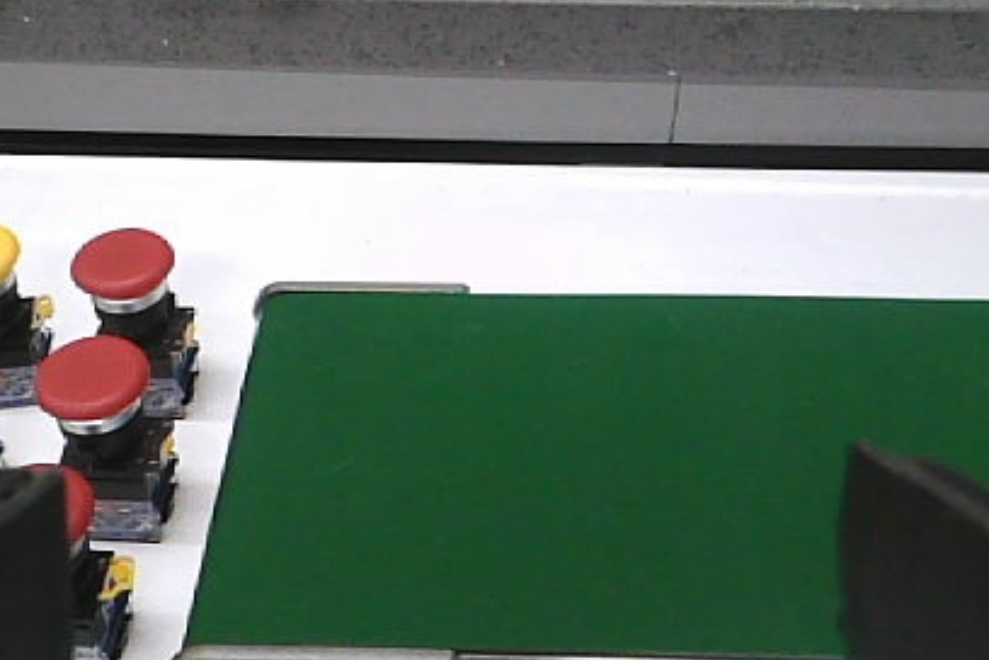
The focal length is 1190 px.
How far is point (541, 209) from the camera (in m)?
0.595
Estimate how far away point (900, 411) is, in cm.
39.4
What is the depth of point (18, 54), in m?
0.603
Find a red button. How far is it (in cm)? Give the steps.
Pixel: (124, 263)
Endpoints: (71, 264), (173, 264)
Apparent size = 173 − 71 = 102 px
True size ≈ 3.8 cm
Depth = focal length × true size ÷ apparent size = 1190 × 3.8 ÷ 102 = 44.3 cm
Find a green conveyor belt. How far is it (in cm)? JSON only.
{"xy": [464, 469], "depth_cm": 37.8}
